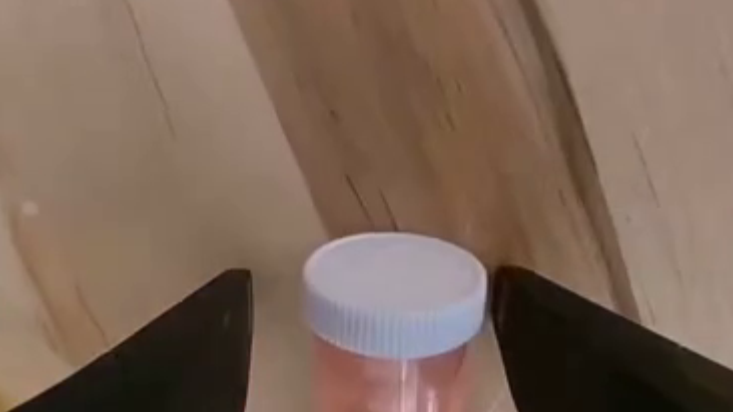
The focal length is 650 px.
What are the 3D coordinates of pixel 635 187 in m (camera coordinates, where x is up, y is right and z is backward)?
(0.003, 0.044, -0.108)

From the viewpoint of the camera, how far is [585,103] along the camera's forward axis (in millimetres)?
104

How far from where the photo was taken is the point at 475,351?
0.390ft

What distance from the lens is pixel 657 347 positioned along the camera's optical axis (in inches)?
3.06

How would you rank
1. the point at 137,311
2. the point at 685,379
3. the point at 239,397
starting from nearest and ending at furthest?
the point at 685,379 < the point at 239,397 < the point at 137,311

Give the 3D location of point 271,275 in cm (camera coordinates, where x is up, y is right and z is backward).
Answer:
(-1.2, -1.7, -11.3)

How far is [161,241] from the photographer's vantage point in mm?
111

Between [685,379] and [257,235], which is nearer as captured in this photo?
[685,379]

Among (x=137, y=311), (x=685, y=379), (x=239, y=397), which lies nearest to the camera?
(x=685, y=379)

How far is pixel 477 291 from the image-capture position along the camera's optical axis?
0.10 metres

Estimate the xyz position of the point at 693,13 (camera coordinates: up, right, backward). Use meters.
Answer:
(0.029, 0.049, -0.099)

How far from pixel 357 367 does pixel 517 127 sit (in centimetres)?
4.6

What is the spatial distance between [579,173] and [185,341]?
0.07 m

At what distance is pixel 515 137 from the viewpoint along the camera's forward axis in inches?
4.15

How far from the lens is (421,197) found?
10.9 cm

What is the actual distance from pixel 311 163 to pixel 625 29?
53 millimetres

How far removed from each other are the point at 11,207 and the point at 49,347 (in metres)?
0.03

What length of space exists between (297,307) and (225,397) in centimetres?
3.2

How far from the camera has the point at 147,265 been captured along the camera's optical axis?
11.3cm

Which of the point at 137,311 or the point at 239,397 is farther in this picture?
the point at 137,311

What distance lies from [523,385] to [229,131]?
6.0 centimetres

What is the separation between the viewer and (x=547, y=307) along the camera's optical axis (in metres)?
0.09
